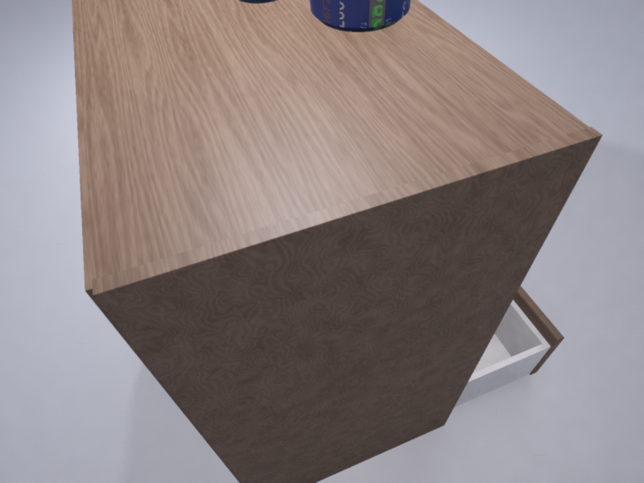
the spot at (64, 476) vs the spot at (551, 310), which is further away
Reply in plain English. That's the spot at (551, 310).
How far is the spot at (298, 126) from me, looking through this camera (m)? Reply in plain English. Looks like 0.273 metres.
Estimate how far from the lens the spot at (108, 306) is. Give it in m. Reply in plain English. Somewhere near 0.205 metres.
